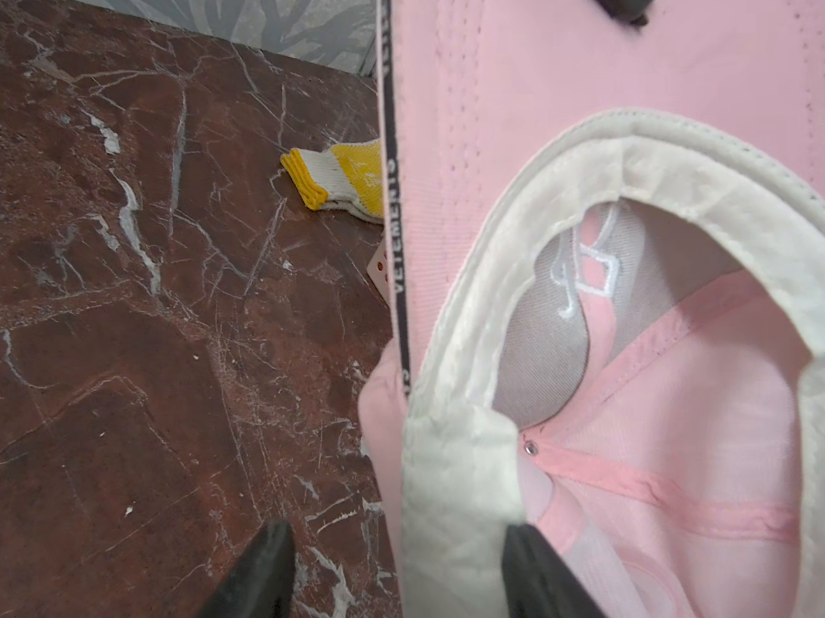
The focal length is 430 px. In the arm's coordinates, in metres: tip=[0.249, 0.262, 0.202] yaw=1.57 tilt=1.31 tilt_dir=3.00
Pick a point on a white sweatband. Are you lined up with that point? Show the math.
White sweatband: pixel (627, 142)
Where the gripper would land if lowered straight down: (399, 540)
Error right in the image ≈ 0.029 m
Error up in the image ≈ 0.075 m
Image right, in the arm's axes = (cos(yaw), sin(yaw)) = (cos(1.57), sin(1.57)) = (0.001, 1.000)
Image up, in the arm's axes = (-sin(yaw), cos(yaw)) = (-1.000, 0.001)
Move = error right × image right + error up × image up = 0.029 × (0.001, 1.000) + 0.075 × (-1.000, 0.001) = (-0.075, 0.029) m
Goal = tip + move = (0.249, 0.262) + (-0.075, 0.029) = (0.174, 0.291) m
Length of the move = √((-0.075)² + 0.029²) = 0.080 m
Lined up (within 0.02 m)? 0.080 ≥ 0.02, so no
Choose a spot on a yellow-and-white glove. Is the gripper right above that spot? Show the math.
Yellow-and-white glove: pixel (343, 180)
Where the gripper would land if lowered straight down: (399, 540)
Error right in the image ≈ 0.010 m, after correcting for the viewing angle (in raw pixels, the point is left of the landing spot)
Error up in the image ≈ 0.407 m
Image right, in the arm's axes = (cos(yaw), sin(yaw)) = (cos(1.57), sin(1.57)) = (0.001, 1.000)
Image up, in the arm's axes = (-sin(yaw), cos(yaw)) = (-1.000, 0.001)
Move = error right × image right + error up × image up = 0.010 × (0.001, 1.000) + 0.407 × (-1.000, 0.001) = (-0.407, 0.010) m
Goal = tip + move = (0.249, 0.262) + (-0.407, 0.010) = (-0.158, 0.272) m
Length of the move = √((-0.407)² + 0.010²) = 0.407 m
Lined up (within 0.02 m)? 0.407 ≥ 0.02, so no
